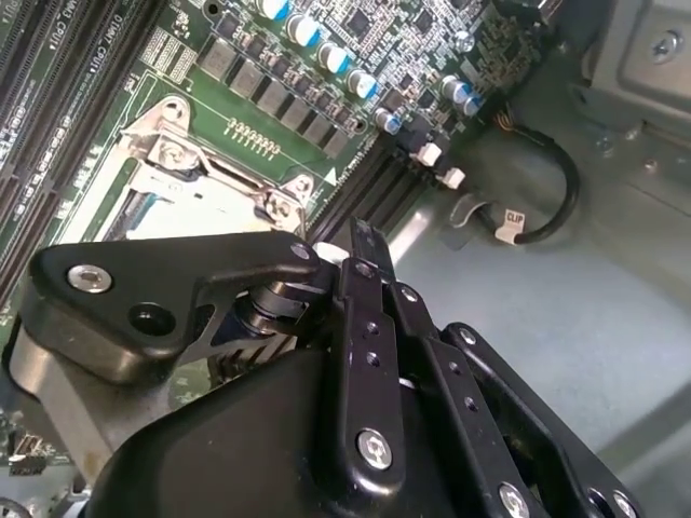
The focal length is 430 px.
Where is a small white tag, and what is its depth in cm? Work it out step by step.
Position in the image: (514, 220)
Opposite edges: (504, 242), (518, 212)
Span in the image = sqrt((518 - 504)^2 + (242 - 212)^2) = 33 px
Physical span: about 1.3 cm
Depth = focal length * physical span / span in the image = 430 * 1.3 / 33 = 16.9 cm
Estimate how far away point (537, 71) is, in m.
0.19
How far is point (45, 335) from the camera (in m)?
0.06
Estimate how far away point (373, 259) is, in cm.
13.5
